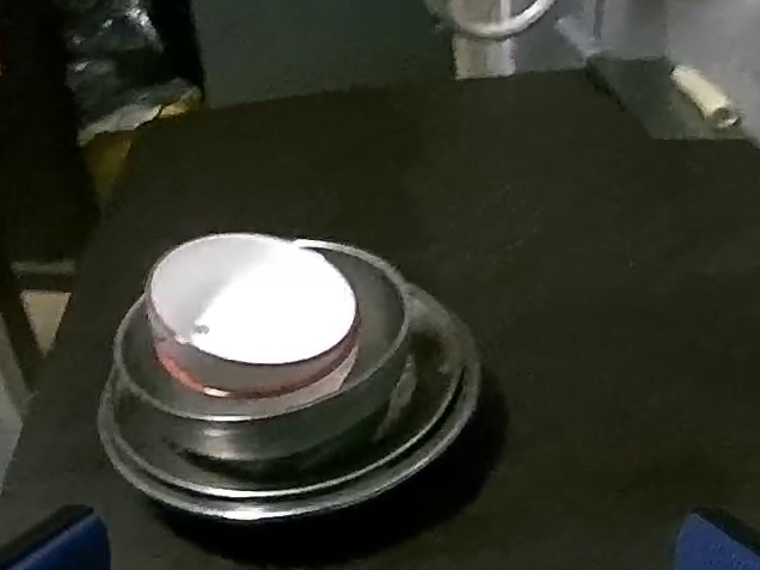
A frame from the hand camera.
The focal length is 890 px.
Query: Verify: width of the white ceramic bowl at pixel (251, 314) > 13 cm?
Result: Nope.
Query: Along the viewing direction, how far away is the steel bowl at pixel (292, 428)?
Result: 33.6 cm.
